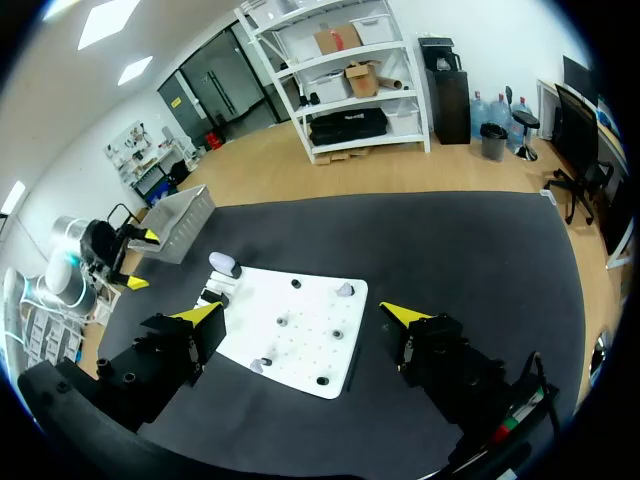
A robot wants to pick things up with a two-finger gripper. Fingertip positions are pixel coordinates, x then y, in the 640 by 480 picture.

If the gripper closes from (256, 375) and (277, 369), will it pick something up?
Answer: Yes

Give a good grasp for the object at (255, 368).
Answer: [[248, 375], [285, 363]]

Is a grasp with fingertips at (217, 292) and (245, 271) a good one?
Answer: No

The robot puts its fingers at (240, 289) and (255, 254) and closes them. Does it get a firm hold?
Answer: No

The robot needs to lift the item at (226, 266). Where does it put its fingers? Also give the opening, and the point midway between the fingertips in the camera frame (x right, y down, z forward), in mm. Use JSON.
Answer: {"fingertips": [[220, 278], [234, 257]], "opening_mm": 47, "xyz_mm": [-144, 62, 359]}

